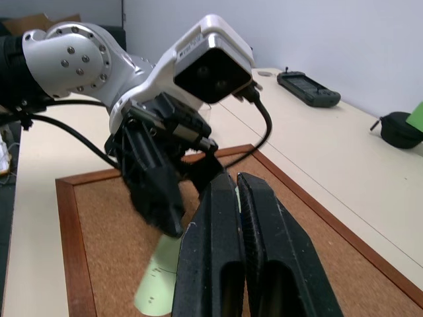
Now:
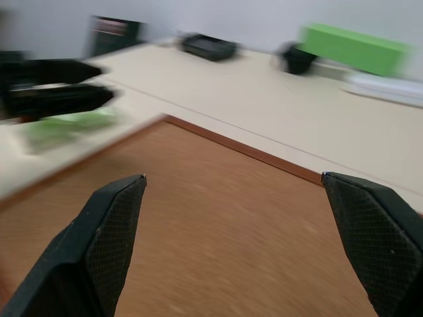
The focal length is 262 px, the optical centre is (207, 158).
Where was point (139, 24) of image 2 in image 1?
hidden
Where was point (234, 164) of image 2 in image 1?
[304, 220]
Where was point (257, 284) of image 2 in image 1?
out of view
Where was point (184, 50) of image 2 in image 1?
[281, 84]
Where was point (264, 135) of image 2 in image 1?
[342, 201]
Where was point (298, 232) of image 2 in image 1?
out of view
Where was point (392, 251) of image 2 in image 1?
on the gripper
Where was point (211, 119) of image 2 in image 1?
[292, 164]
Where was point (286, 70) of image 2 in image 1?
[385, 139]
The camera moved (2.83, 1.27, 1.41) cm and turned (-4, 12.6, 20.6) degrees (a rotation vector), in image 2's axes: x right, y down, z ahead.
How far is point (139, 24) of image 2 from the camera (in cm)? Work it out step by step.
In image 1: hidden, so can't triangulate
Estimated depth ≈ 94.4 cm
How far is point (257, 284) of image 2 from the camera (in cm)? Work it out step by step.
In image 1: out of view, so can't triangulate
Estimated depth ≈ 19.9 cm
